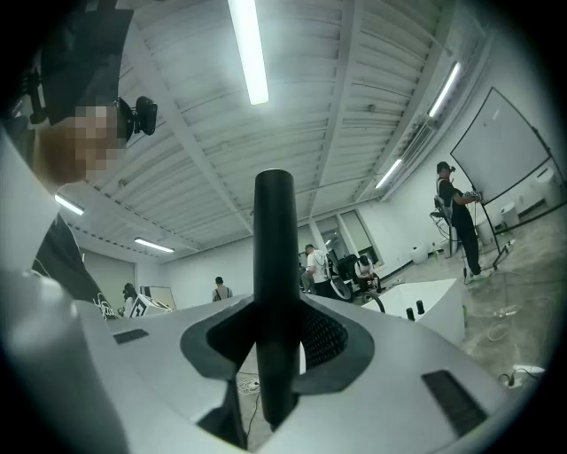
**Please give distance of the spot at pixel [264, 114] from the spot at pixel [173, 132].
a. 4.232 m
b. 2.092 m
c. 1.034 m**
c.

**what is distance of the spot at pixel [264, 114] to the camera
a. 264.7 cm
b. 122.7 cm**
b.

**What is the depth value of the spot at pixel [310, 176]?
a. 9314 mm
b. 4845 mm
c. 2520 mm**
c.

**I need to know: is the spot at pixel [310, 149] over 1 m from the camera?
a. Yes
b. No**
a.

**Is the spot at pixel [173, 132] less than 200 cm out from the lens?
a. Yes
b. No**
a.

